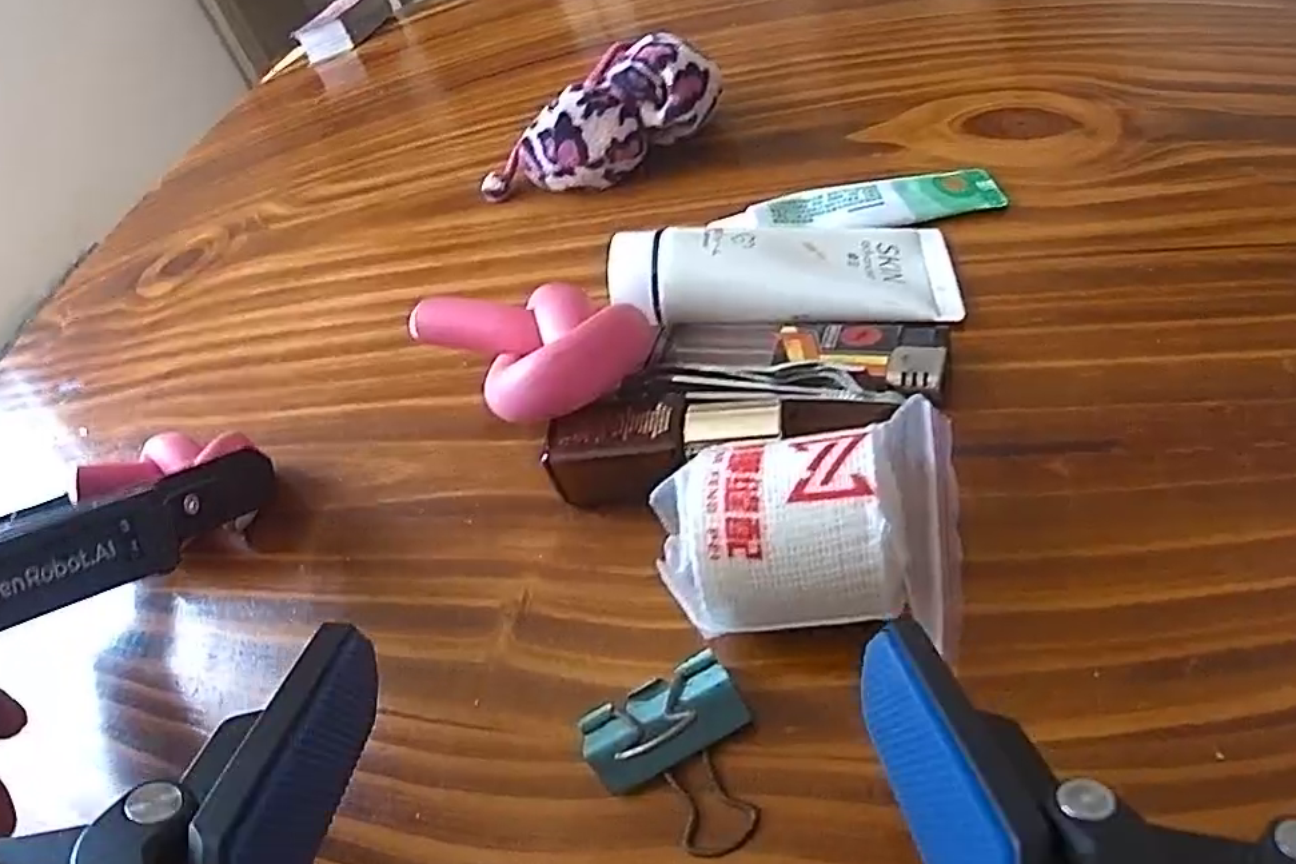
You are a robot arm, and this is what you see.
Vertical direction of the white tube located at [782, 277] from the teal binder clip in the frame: up
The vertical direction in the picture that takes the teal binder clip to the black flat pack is up.
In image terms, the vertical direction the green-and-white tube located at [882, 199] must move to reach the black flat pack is down.
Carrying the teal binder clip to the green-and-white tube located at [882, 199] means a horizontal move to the right in the frame.
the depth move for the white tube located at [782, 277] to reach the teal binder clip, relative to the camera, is closer
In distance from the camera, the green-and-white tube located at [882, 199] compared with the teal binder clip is farther.
